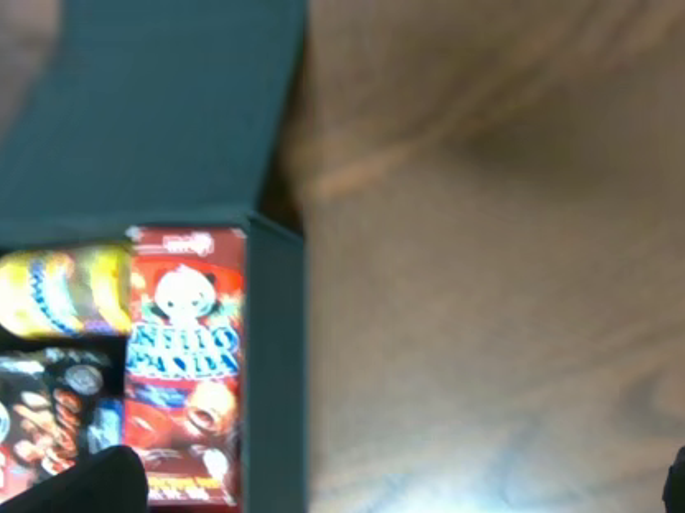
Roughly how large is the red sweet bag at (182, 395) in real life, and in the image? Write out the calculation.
Actual span ≈ 14.4 cm
Edges: (180, 505), (187, 229)
Apparent span = sqrt((187 - 180)^2 + (505 - 229)^2) = 276 px
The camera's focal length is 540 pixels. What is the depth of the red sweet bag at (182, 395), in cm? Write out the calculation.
Distance = focal length * actual span / apparent span = 540 * 14.4 / 276 = 28.2 cm
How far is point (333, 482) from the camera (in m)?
0.340
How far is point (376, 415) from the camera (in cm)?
33.9
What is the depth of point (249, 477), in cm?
26.3
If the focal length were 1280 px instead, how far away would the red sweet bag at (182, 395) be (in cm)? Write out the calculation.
Distance = focal length * actual span / apparent span = 1280 * 14.4 / 276 = 66.8 cm
